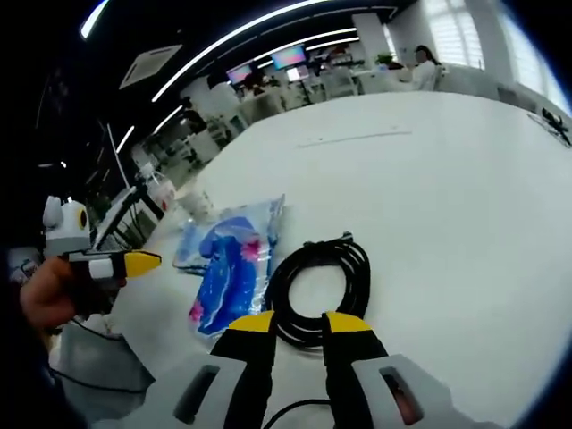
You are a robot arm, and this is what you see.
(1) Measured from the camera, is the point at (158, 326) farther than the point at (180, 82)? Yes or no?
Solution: No
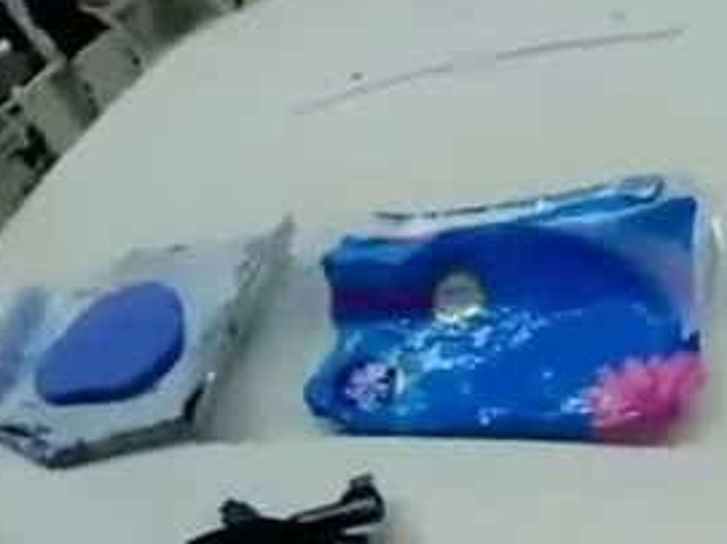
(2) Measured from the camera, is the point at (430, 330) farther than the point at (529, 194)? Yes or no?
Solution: No
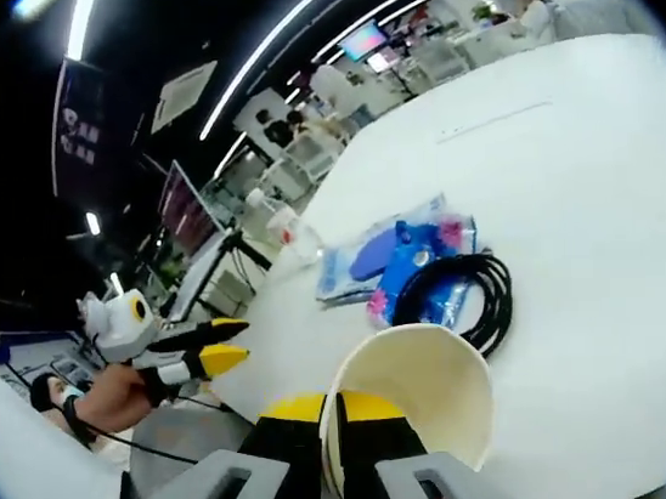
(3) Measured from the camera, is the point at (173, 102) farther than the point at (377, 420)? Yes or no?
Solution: Yes
